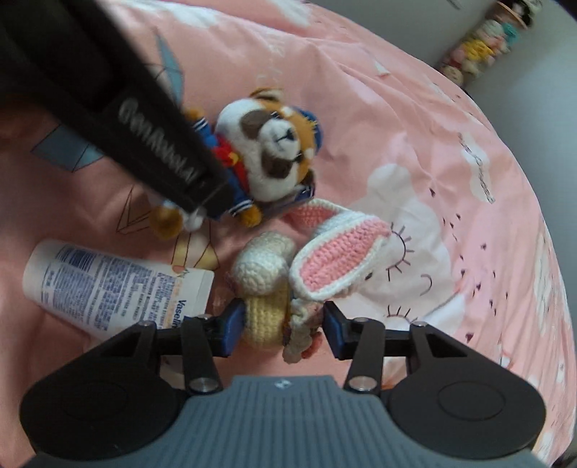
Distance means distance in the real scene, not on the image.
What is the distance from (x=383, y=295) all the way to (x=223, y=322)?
0.195 m

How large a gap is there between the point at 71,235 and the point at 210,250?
0.101 meters

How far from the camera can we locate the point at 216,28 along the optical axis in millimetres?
152

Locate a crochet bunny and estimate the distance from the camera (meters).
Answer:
[267,288], 0.131 meters

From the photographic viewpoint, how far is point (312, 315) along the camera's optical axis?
13.2 cm

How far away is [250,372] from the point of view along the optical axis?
0.589ft

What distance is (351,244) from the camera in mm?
147

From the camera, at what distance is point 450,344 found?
69 millimetres

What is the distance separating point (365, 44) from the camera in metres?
0.462

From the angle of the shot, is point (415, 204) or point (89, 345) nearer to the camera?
point (89, 345)

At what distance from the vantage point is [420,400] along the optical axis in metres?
0.046

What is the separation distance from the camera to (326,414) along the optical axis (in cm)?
4.4

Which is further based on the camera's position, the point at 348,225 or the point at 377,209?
the point at 377,209

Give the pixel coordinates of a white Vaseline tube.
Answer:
[108, 284]

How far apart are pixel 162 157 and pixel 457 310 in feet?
0.996

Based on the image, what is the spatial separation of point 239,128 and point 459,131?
540 millimetres

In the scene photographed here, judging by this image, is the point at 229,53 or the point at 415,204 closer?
the point at 229,53

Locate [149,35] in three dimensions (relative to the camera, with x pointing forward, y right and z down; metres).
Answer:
(0.120, -0.087, -0.133)

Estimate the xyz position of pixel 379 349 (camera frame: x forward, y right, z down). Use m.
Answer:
(0.076, 0.030, 0.034)
